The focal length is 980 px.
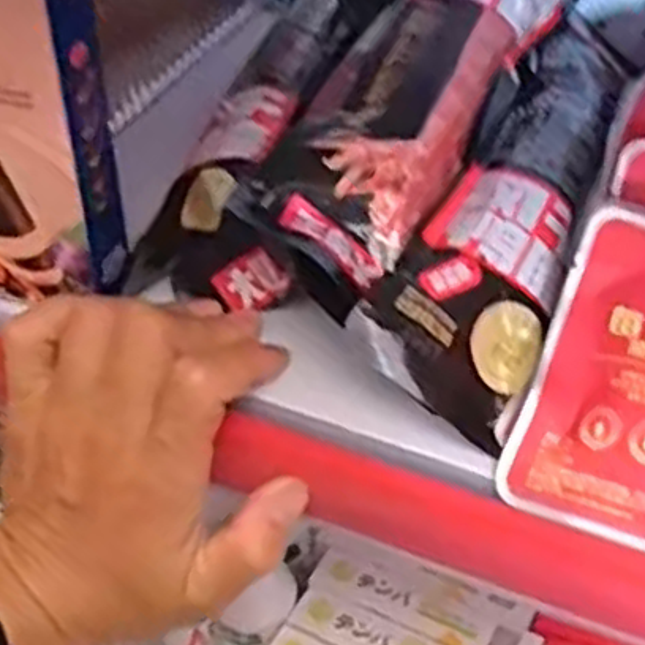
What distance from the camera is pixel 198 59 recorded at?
0.57m

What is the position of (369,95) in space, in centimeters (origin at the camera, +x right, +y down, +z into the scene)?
(1.9, -8.6, 39.9)

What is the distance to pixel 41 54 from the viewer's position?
1.150 feet

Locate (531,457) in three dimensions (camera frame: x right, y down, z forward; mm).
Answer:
(74, 48, 342)

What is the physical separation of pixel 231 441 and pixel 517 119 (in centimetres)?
18.9

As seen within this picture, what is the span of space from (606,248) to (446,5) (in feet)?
0.43

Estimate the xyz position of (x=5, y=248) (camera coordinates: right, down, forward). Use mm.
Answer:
(-122, -27, 408)

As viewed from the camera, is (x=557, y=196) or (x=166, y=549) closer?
(x=166, y=549)

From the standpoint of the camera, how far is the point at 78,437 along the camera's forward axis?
14.92 inches

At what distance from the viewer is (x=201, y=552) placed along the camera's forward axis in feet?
1.22

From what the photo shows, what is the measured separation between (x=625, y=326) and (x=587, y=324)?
0.045ft

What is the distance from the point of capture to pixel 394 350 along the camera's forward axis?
34.9cm

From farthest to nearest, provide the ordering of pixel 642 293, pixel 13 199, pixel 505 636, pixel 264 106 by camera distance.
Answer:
1. pixel 505 636
2. pixel 264 106
3. pixel 13 199
4. pixel 642 293

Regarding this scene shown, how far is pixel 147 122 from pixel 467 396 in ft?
0.84

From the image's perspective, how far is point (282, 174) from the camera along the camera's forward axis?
0.37m

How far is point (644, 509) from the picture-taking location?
327 millimetres

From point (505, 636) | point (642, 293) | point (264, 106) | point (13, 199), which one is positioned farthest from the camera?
point (505, 636)

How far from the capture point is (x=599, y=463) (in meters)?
0.33

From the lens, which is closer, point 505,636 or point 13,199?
point 13,199

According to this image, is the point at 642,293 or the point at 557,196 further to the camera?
the point at 557,196

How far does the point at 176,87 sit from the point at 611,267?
285 mm

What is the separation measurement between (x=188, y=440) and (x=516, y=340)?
0.418ft

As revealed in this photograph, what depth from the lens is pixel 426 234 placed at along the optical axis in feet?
1.24
